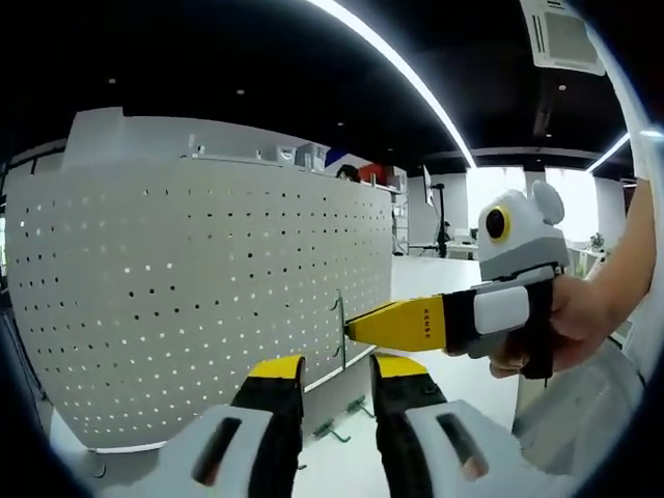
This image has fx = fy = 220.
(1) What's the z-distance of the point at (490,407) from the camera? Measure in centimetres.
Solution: About 22.9cm
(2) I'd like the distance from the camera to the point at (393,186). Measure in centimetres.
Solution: About 438.6cm
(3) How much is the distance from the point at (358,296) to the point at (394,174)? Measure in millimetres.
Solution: About 4498mm
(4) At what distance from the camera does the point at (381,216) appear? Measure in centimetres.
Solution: About 47.0cm
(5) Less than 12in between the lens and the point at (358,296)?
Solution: No
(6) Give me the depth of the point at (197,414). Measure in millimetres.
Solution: About 195mm
